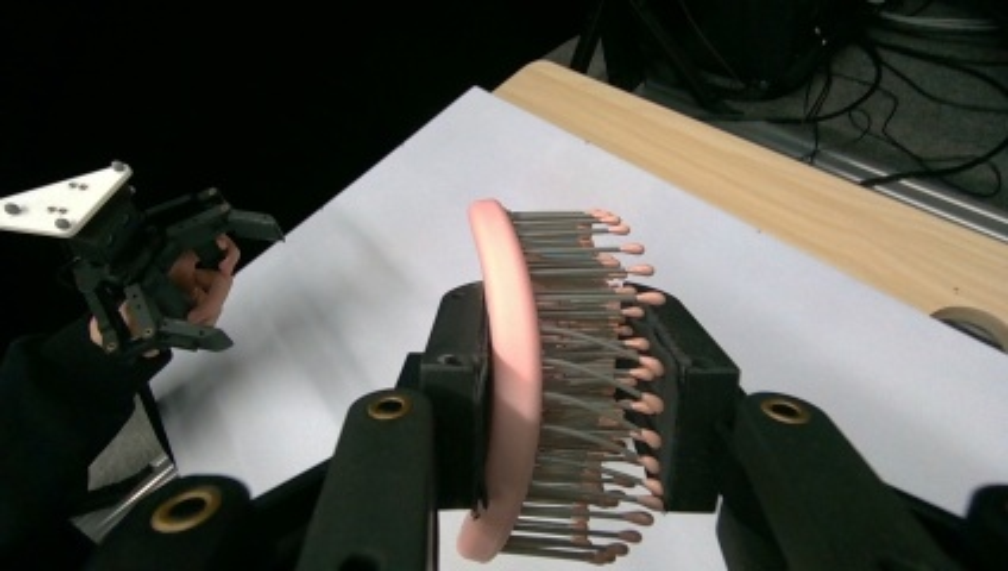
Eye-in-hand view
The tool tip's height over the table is 271 mm.
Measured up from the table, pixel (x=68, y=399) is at 101 mm.
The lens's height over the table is 365 mm.
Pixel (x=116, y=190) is 206 mm above the table.
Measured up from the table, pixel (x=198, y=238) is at 143 mm.
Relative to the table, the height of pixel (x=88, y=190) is 218 mm.
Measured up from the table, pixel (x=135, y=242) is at 169 mm.
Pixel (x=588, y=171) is 0 mm above the table.
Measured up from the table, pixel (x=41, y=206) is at 226 mm.
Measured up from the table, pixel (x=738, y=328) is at 0 mm.
